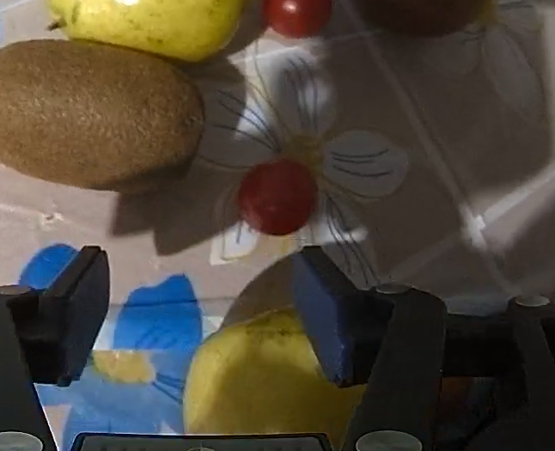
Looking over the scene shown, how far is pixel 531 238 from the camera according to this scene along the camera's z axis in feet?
0.89

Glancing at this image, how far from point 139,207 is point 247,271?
4.2 cm

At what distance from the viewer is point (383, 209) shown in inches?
9.67

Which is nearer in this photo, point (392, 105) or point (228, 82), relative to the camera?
point (228, 82)

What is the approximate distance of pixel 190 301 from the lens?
8.23 inches

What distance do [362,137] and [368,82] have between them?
2.5 centimetres

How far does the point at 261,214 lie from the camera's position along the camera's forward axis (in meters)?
0.21

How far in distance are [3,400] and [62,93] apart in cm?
11.4

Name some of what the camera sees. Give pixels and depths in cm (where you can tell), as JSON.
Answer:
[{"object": "kiwi", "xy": [86, 115], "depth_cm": 16.8}, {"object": "yellow pear", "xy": [266, 381]}]

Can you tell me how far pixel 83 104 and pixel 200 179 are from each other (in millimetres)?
61

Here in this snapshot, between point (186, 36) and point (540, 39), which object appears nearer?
point (186, 36)

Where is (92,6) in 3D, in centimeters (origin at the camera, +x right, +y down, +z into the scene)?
(-5.5, -6.5, 17.8)

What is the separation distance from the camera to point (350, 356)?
0.358 feet

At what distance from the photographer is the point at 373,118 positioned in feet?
0.83

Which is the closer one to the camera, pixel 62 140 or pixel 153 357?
pixel 62 140

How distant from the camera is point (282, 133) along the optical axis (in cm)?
23.6

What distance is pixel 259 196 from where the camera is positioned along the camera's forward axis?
20.8 cm

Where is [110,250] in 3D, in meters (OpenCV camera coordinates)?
(-0.053, 0.009, 0.202)
